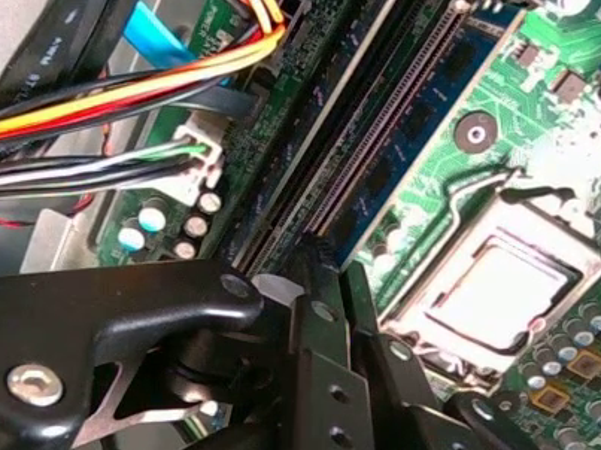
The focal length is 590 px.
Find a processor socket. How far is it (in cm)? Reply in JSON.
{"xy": [515, 270], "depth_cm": 18.2}
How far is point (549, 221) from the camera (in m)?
0.174
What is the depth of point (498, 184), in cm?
17.0
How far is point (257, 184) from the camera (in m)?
0.165
